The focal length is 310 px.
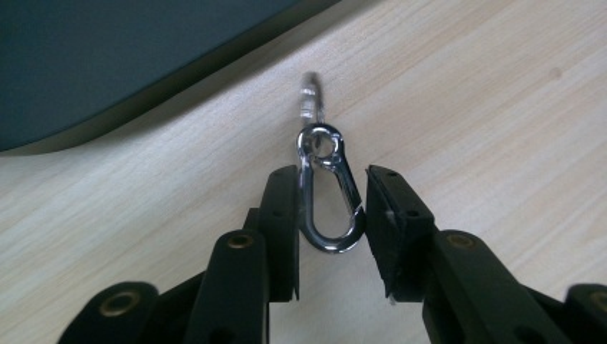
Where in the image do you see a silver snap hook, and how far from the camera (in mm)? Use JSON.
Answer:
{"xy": [328, 188], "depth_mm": 116}

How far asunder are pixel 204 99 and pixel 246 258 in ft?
0.247

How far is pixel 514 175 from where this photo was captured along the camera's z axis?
5.78 inches

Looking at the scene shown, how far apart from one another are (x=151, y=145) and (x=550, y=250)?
19.2 cm

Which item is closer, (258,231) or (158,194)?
(258,231)

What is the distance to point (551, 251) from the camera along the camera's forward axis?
0.155 m

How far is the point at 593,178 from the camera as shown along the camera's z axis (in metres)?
0.155

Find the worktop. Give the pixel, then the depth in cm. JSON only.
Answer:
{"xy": [465, 108], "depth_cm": 13.9}

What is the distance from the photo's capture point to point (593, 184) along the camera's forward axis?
155mm

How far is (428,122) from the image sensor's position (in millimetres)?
136

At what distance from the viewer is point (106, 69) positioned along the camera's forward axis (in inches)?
4.42

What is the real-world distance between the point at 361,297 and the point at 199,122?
0.334ft

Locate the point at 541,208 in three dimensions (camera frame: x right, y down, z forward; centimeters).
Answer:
(11.7, 1.8, 15.1)

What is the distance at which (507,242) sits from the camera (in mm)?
150

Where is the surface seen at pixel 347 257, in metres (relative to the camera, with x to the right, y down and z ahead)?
(0.019, 0.037, 0.136)

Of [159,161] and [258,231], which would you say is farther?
[159,161]

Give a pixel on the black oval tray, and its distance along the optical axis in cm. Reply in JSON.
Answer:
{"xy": [108, 65], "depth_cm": 11.2}

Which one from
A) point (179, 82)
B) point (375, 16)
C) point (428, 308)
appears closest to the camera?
point (428, 308)

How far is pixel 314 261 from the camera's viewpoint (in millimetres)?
133

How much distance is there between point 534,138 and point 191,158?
0.156m
